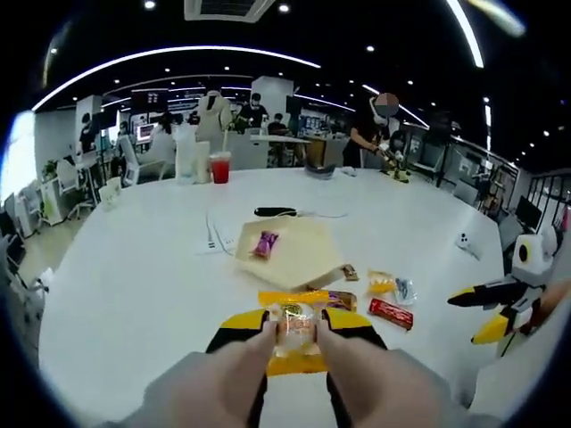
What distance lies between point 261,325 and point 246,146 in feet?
9.27

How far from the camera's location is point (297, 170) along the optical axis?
40.34 inches

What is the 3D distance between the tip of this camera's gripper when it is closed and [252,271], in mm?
207

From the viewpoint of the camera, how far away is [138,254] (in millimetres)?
311

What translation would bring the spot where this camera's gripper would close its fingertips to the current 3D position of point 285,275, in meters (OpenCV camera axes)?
(-0.008, 0.048, 0.201)

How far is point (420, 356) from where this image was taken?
18.1 centimetres

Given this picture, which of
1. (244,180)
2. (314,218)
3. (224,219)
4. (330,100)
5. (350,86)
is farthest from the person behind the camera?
(330,100)

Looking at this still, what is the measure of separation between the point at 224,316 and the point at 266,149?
2732 millimetres

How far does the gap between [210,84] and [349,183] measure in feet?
19.29

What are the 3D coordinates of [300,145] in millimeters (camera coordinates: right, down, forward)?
(176, -1548, 3671)

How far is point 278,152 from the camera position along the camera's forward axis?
4.05 m

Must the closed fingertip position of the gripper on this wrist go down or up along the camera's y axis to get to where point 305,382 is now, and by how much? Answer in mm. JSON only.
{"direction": "down", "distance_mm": 146}

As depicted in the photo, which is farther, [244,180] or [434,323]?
[244,180]

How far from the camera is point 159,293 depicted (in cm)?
24.5

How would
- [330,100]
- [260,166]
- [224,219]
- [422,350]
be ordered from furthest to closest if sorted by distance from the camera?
[330,100]
[260,166]
[224,219]
[422,350]

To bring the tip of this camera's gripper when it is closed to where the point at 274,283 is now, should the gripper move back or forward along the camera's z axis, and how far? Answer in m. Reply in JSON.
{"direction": "forward", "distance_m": 0.187}

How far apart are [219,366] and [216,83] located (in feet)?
21.16

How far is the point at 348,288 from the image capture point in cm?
31.6

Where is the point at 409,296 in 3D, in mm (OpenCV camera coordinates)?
(223, 143, 284)

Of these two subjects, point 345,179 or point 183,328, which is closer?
point 183,328

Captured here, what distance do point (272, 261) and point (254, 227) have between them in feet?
0.31

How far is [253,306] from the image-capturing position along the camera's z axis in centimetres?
26.6

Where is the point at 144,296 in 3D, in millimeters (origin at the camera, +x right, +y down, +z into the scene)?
(-252, 130, 231)

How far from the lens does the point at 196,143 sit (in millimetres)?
637

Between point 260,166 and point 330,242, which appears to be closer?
point 330,242

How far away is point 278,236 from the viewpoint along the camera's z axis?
413 millimetres
